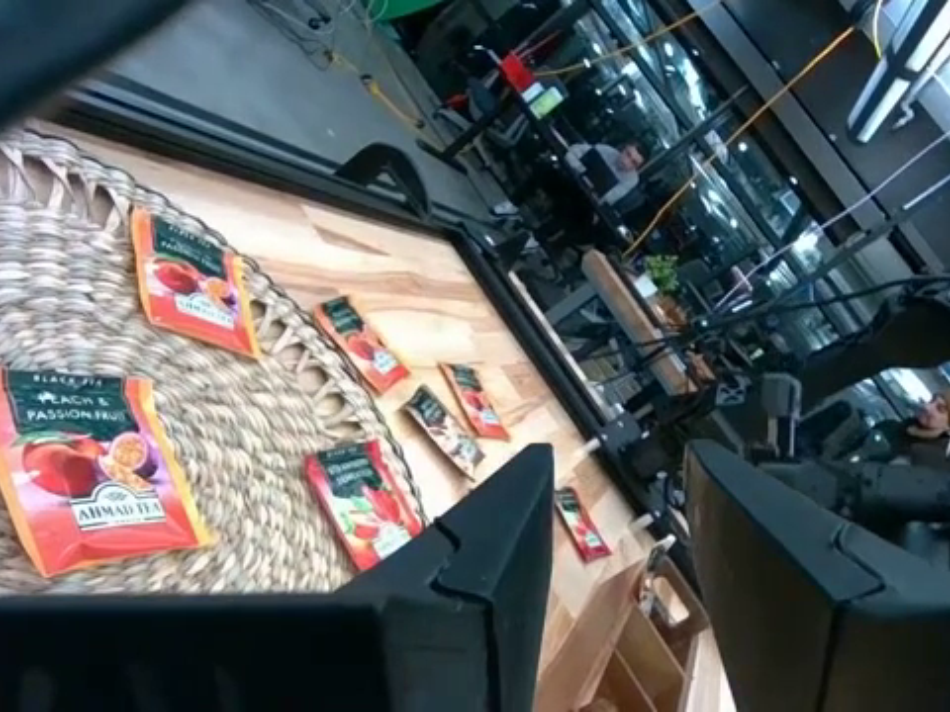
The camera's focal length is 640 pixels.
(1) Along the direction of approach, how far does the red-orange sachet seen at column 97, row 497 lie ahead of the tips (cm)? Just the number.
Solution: 9.1
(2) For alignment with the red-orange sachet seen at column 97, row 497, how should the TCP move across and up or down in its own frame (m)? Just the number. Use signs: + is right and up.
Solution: -0.170, -0.062
